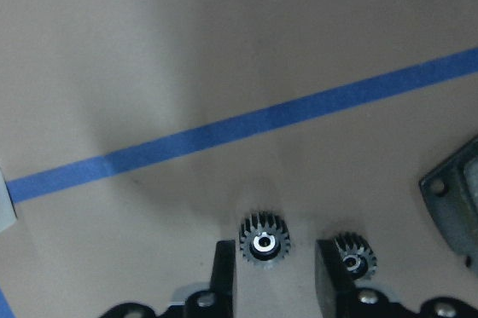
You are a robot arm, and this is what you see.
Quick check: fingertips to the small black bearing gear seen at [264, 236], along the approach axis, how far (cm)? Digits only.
1.0
